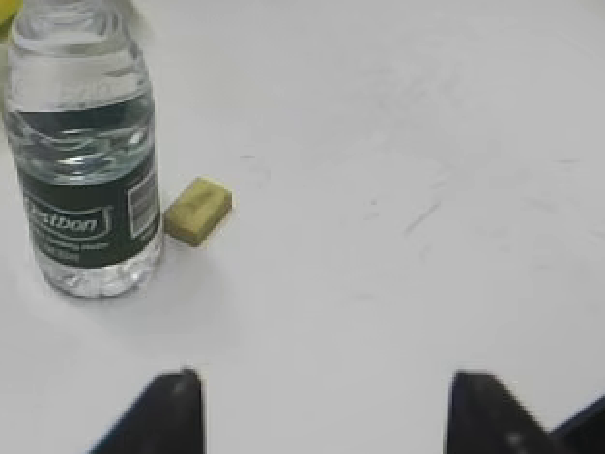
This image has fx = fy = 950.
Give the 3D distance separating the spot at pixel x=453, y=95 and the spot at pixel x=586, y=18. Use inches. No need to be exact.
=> 5 in
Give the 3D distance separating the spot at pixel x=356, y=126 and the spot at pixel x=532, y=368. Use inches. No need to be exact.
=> 7 in
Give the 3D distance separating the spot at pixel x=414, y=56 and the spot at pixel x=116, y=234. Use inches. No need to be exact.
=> 10 in
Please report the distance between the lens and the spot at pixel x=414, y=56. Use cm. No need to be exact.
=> 57 cm
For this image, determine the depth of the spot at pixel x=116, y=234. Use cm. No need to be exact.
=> 40 cm
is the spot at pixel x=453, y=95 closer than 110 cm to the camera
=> yep
